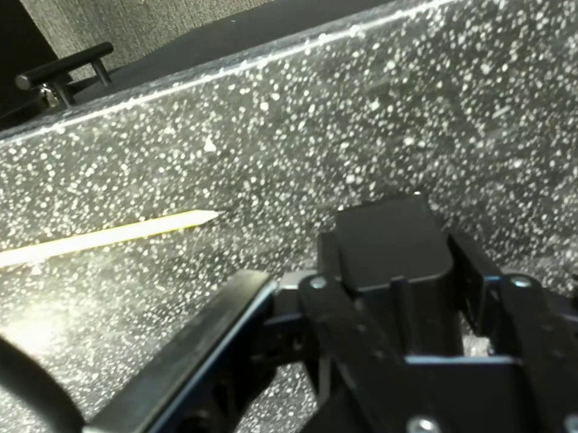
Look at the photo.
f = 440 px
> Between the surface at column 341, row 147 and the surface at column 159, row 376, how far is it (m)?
0.14 m
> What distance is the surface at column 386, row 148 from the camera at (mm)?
205 mm
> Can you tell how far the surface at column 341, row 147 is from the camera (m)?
0.21 m
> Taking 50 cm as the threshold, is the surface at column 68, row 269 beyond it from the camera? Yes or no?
No
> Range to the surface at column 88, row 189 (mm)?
225 mm
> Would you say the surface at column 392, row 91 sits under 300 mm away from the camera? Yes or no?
Yes
